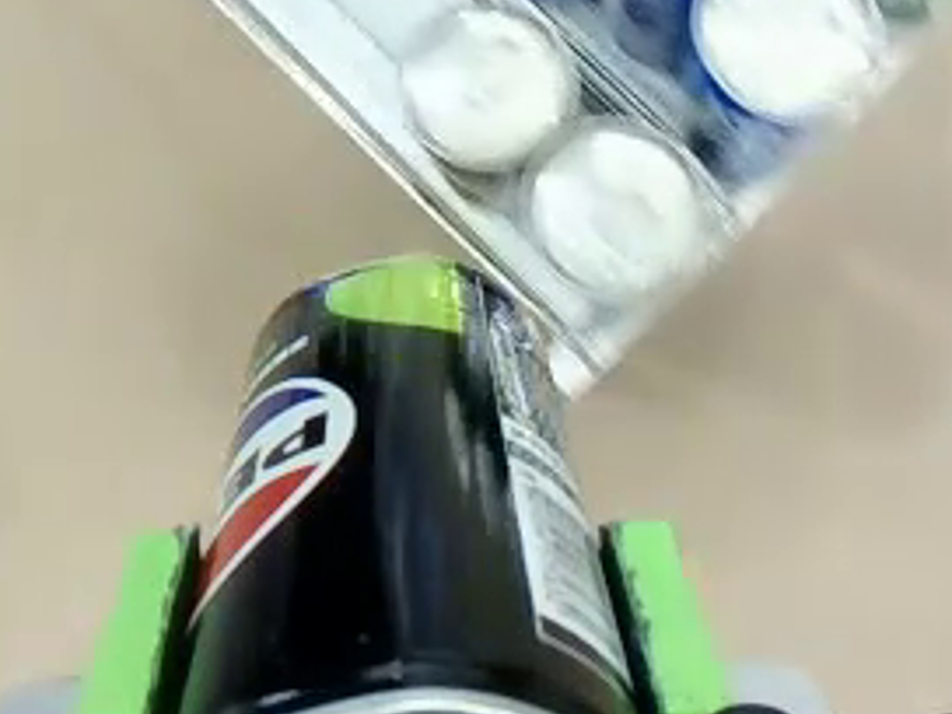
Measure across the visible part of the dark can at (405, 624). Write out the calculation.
Physical span ~ 4.3 cm
Edges: (194, 624), (614, 624)
Span in pixels = 614 - 194 = 420 px
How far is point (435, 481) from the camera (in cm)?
13.3
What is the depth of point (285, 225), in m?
0.502
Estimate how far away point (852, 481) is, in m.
0.453
